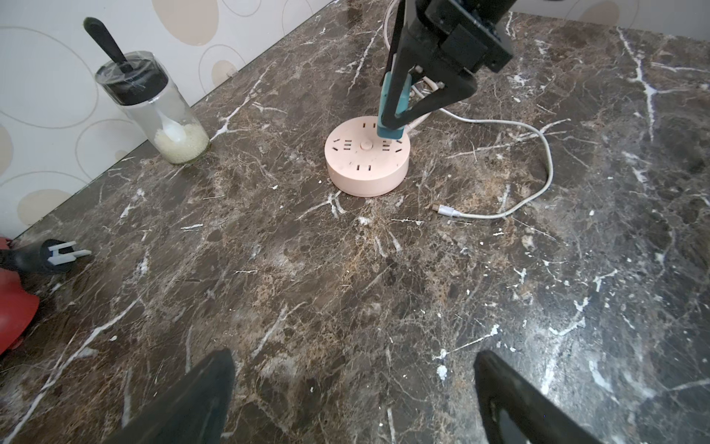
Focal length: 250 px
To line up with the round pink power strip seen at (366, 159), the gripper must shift right.
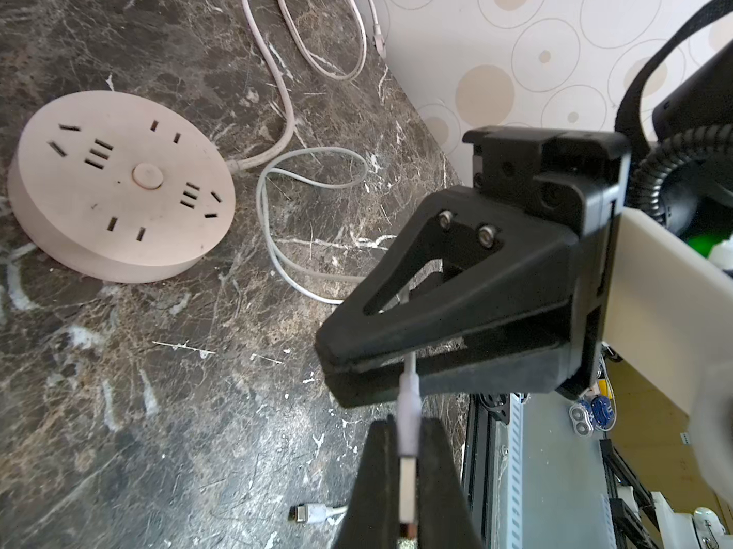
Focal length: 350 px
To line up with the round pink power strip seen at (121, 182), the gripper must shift left.
